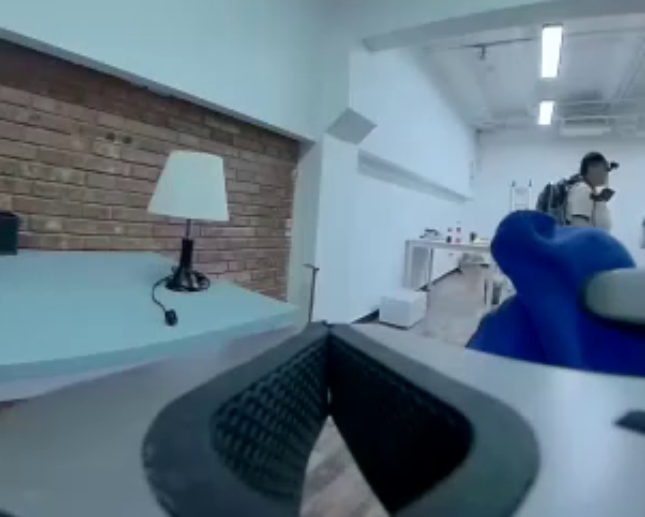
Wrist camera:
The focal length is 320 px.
the surface at (230,84) camera range: 130 centimetres
distance between the small lamp at (189,215) and the surface at (513,56): 431 centimetres
sensor-to-small lamp at (189,215) distance: 77 centimetres
real distance the surface at (399,239) to the surface at (536,260): 339 centimetres
camera distance the surface at (121,344) minus the surface at (307,430): 41 centimetres
